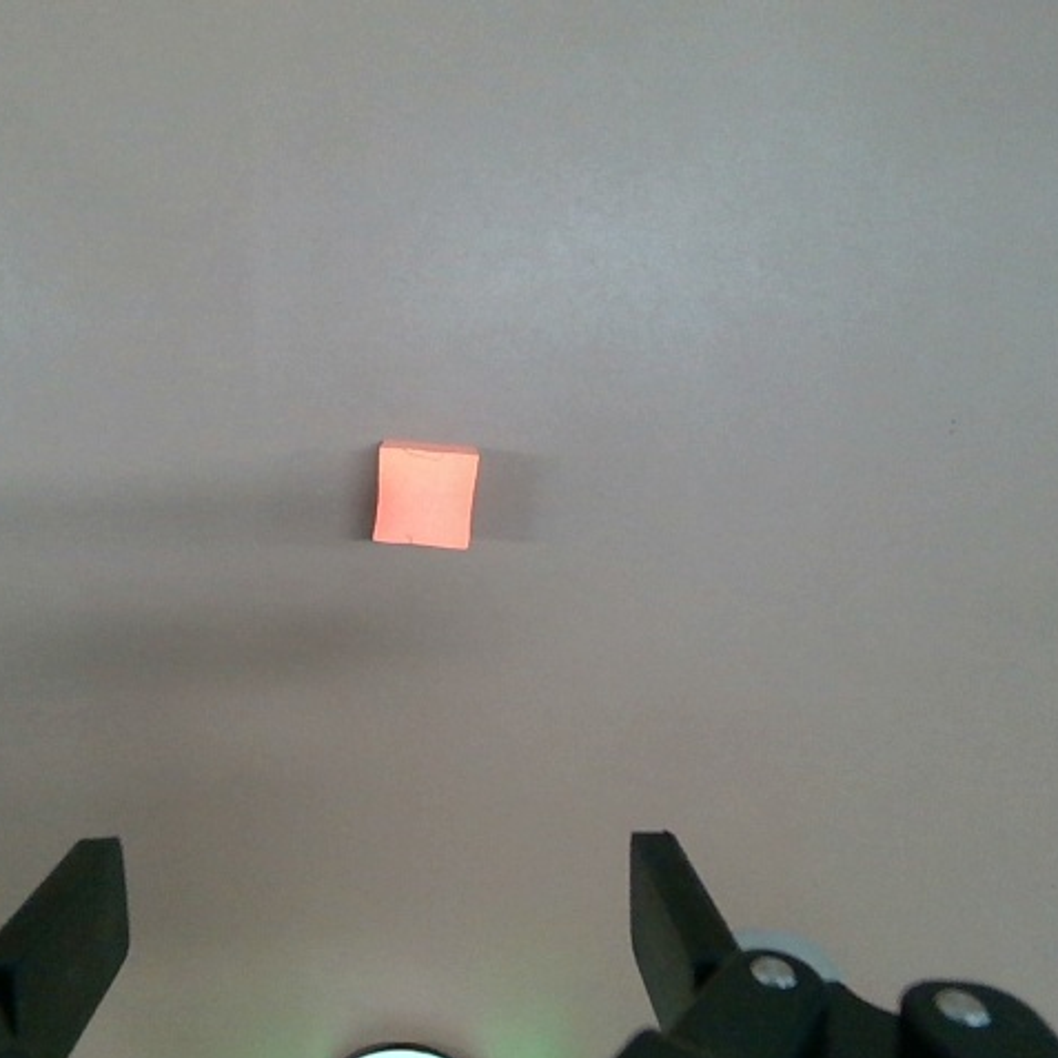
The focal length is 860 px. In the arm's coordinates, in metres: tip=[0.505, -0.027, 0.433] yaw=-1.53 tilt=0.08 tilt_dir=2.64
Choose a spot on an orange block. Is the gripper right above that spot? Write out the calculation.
Orange block: at (426, 477)
Spot straight below the gripper: (438, 517)
Offset right in the image ≈ -0.007 m
Offset up in the image ≈ 0.024 m
Image right, in the arm's axes = (cos(yaw), sin(yaw)) = (cos(-1.53), sin(-1.53)) = (0.041, -0.999)
Image up, in the arm's axes = (-sin(yaw), cos(yaw)) = (0.999, 0.041)
Move = offset right × image right + offset up × image up = -0.007 × (0.041, -0.999) + 0.024 × (0.999, 0.041) = (0.024, 0.008) m
Target = tip + move = (0.505, -0.027) + (0.024, 0.008) = (0.529, -0.019) m
Distance to move = √(0.024² + 0.008²) = 0.025 m
Lined up (within 0.02 m)? 0.025 ≥ 0.02, so no
